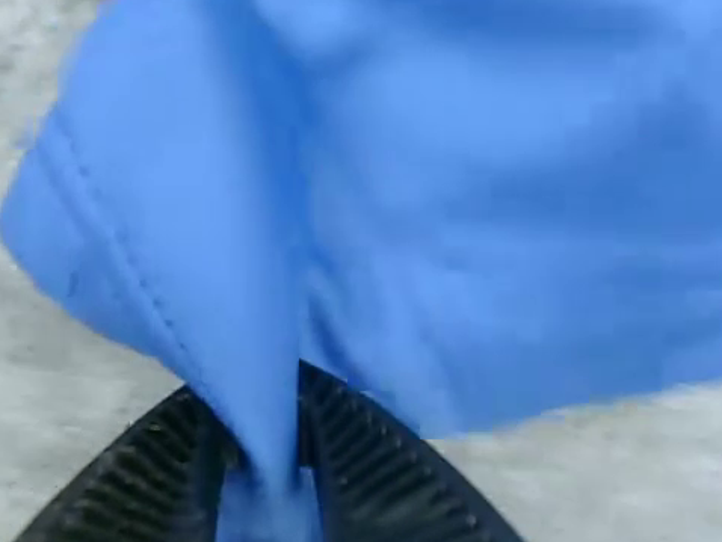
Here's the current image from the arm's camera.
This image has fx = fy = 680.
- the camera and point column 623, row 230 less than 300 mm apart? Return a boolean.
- true
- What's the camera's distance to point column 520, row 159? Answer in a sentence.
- Looking through the camera, point column 520, row 159 is about 140 mm away.
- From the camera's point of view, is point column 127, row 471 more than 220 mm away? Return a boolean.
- false
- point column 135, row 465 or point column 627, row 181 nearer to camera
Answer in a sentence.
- Weighing point column 135, row 465 against point column 627, row 181 for camera distance, the nearer is point column 135, row 465.
